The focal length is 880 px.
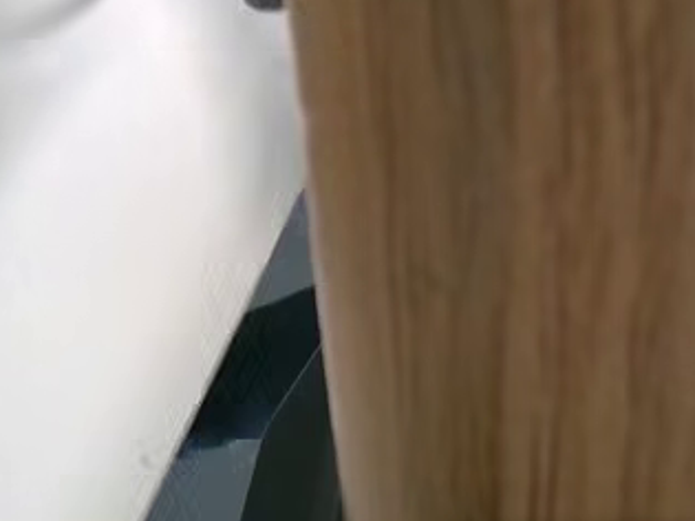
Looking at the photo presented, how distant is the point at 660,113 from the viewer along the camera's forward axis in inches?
1.79

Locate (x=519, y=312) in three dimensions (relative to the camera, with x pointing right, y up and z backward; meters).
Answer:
(0.010, -0.003, -0.053)

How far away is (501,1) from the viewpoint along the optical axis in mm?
46

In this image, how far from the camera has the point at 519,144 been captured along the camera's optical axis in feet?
0.160

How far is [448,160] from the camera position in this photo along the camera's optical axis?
51 millimetres

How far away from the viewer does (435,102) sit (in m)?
0.050

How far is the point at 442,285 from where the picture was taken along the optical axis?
0.177 feet

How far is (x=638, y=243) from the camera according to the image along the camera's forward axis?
48mm

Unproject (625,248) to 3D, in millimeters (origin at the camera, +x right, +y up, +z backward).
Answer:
(16, 1, -49)

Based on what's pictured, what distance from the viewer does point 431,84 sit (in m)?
0.049

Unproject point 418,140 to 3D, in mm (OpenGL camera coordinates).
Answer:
(4, 7, -51)

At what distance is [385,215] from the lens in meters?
0.054
